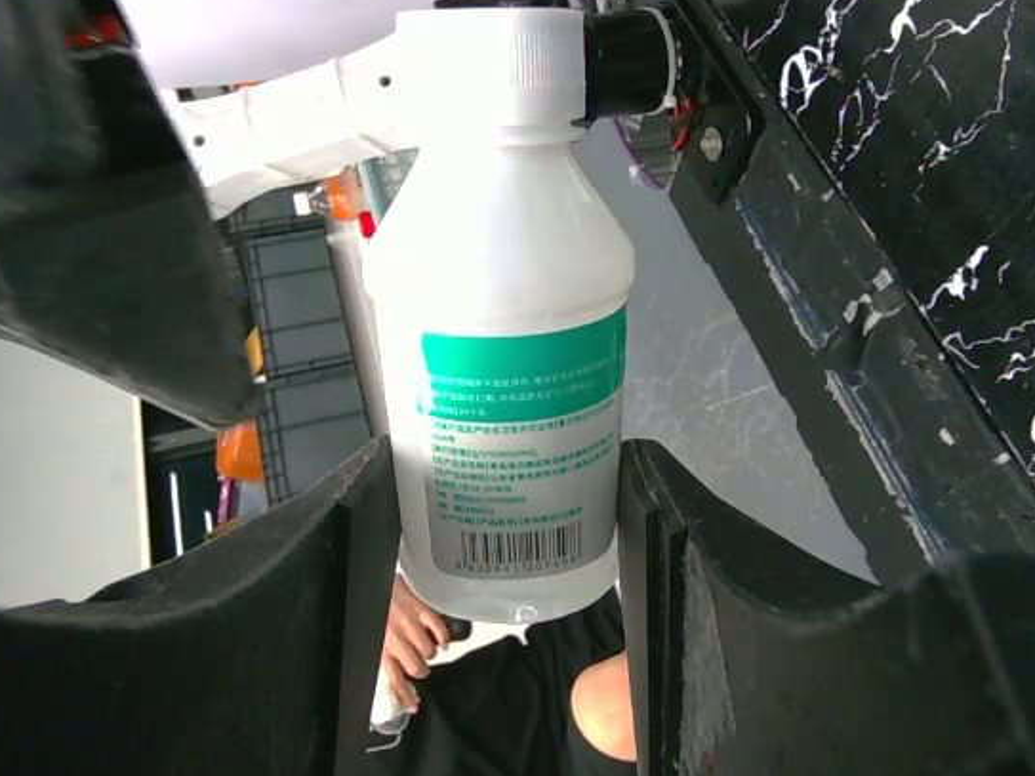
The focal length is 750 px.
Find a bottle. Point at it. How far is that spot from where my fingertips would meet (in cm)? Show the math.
Where the fingertips would meet: pixel (513, 446), depth ≈ 14.9 cm
Bottle: pixel (500, 258), depth ≈ 10.8 cm
Forward = object depth − fingertip depth = 10.8 − 14.9 = -4.1 cm
Right of the fingertips ≈ 0.0 cm
Down from the fingertips ≈ -3.2 cm
Straight-line distance = √(forward² + right² + down²) = √((-4.1)² + 0.0² + (-3.2)²) = 5.2 cm
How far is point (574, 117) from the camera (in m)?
0.113
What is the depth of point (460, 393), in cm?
11.4
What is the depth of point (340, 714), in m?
0.094
